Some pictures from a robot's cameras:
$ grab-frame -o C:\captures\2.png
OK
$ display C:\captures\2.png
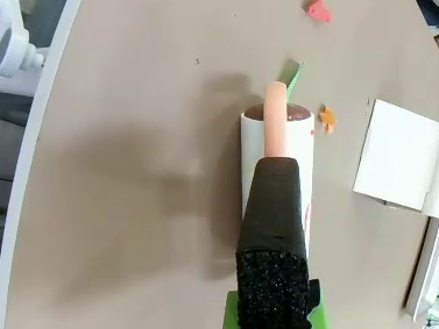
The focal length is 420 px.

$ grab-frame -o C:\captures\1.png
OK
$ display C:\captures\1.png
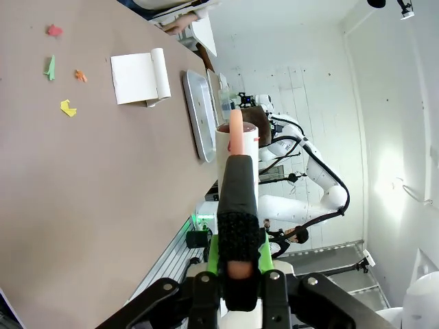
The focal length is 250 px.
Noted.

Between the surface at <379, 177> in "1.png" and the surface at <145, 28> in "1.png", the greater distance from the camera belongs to the surface at <379, 177> in "1.png".
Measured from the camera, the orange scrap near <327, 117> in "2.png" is thirty-five centimetres away.
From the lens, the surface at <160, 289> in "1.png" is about nine centimetres away.
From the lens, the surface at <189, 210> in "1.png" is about seventy-five centimetres away.
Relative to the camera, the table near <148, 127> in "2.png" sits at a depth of twenty-two centimetres.
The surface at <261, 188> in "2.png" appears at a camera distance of fifteen centimetres.
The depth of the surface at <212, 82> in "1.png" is two hundred twenty-two centimetres.
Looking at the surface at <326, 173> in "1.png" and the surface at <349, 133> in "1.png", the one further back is the surface at <349, 133> in "1.png".
